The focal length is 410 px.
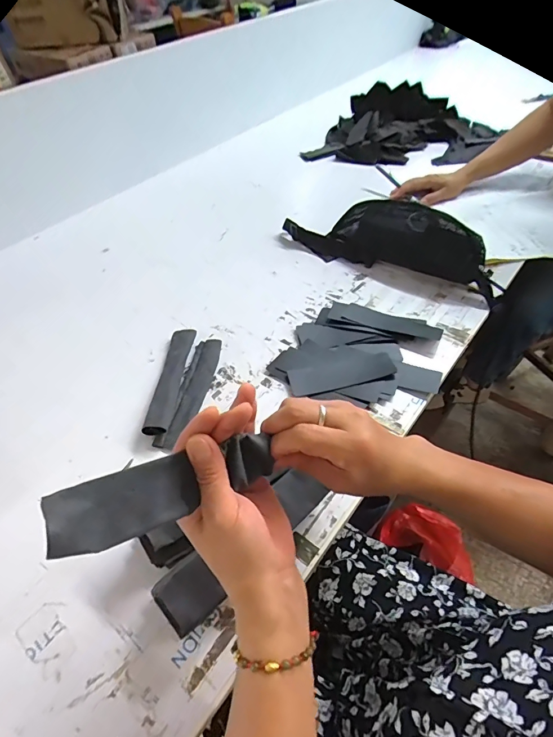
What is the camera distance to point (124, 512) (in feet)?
0.86

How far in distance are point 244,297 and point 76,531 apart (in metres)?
0.51

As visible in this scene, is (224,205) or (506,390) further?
(506,390)

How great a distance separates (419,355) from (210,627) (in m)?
0.44

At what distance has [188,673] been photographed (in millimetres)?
358

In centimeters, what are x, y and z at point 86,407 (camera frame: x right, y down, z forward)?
(-26.3, 5.3, 56.1)

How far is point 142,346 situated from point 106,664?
0.41m

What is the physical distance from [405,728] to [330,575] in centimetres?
27.7

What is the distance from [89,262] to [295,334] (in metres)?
0.46

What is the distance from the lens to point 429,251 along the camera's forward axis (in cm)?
72.9

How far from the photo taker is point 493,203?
0.85m

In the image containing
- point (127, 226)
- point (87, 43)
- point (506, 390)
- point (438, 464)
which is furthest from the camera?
point (87, 43)

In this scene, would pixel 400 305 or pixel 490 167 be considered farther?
pixel 490 167

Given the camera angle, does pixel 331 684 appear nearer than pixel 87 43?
Yes

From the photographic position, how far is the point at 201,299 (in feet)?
2.28

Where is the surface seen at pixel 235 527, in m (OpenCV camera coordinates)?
(-0.027, 0.105, 0.268)

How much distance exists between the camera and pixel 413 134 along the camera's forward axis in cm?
108.9

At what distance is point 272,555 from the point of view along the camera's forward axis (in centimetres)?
28.4

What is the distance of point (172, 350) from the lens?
614 millimetres

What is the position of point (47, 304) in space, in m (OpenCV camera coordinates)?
(-0.413, -0.116, 0.732)

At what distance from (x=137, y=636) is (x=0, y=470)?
0.27 m

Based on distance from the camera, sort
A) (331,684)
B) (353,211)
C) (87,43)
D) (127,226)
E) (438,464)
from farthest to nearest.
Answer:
(87,43)
(127,226)
(353,211)
(331,684)
(438,464)

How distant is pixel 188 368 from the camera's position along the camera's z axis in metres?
0.59
